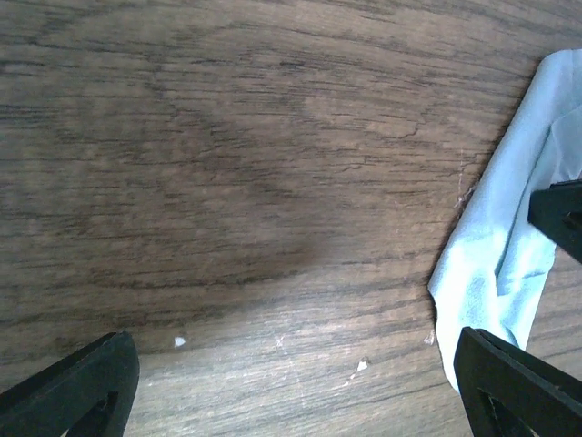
> Is the light blue cloth at (x=496, y=261) further left than the gripper is?
no
> How far does the TCP still need to travel forward to reach the level of the light blue cloth at (x=496, y=261) in centimetres? Round it.
6 centimetres
